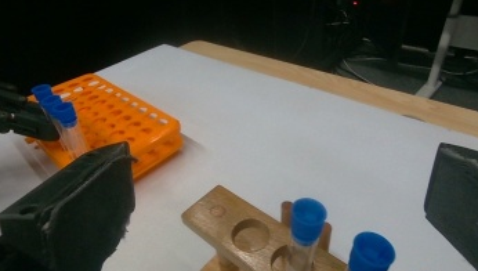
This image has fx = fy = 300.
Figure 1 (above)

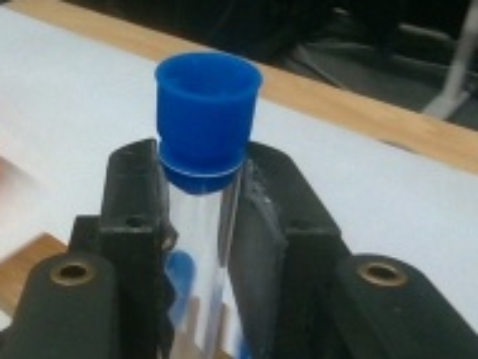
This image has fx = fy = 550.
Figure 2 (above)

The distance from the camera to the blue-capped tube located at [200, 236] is 83 millimetres.
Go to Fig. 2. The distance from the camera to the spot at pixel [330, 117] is 519 millimetres.
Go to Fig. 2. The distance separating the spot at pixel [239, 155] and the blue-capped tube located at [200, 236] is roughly 14 millimetres.
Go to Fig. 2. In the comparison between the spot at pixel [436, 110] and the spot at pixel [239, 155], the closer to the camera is the spot at pixel [239, 155].
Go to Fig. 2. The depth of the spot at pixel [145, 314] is 76 millimetres.
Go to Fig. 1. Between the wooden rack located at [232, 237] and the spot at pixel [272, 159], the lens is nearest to the wooden rack located at [232, 237].
